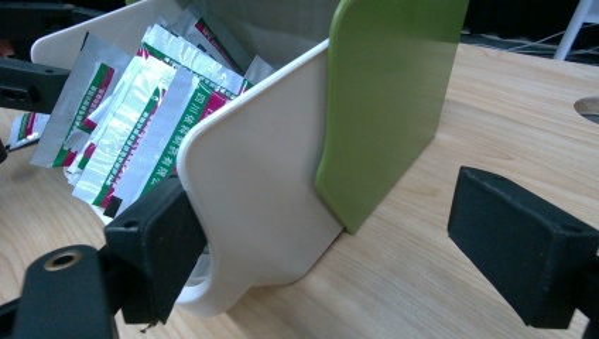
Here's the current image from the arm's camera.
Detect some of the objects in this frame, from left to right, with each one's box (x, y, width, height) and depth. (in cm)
white plastic storage bin: [31, 0, 311, 316], 9.6 cm
white plastic sachet: [66, 56, 80, 129], 15.5 cm
white plastic sachet: [73, 56, 102, 150], 14.0 cm
white plastic sachet: [109, 68, 117, 147], 14.3 cm
white plastic sachet: [141, 25, 110, 74], 15.5 cm
green plastic board: [315, 0, 153, 233], 12.9 cm

